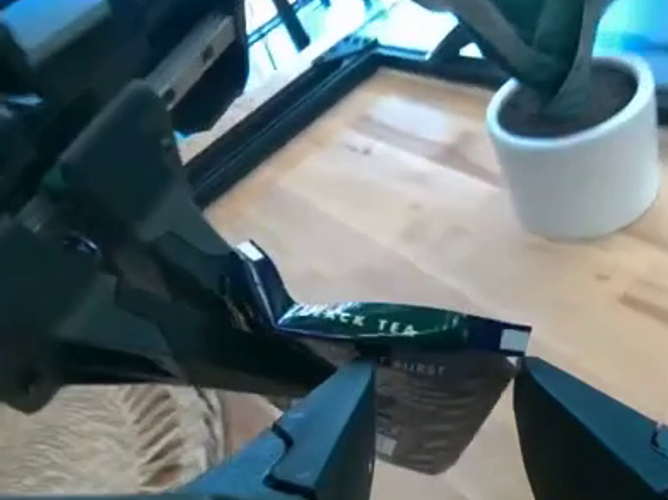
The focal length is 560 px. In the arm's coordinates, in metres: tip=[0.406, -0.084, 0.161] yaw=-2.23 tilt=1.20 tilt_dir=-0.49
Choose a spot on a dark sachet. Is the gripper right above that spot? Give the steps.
Dark sachet: pixel (417, 400)
Spot straight below the gripper: (457, 377)
Gap right in the image ≈ -0.012 m
Gap up in the image ≈ 0.003 m
Image right, in the arm's axes = (cos(yaw), sin(yaw)) = (cos(-2.23), sin(-2.23)) = (-0.612, -0.790)
Image up, in the arm's axes = (-sin(yaw), cos(yaw)) = (0.790, -0.612)
Move = gap right × image right + gap up × image up = -0.012 × (-0.612, -0.790) + 0.003 × (0.790, -0.612) = (0.010, 0.008) m
Goal = tip + move = (0.406, -0.084) + (0.010, 0.008) = (0.416, -0.076) m
Length of the move = √(0.010² + 0.008²) = 0.013 m
Lined up (within 0.02 m)? 0.013 < 0.02, so yes
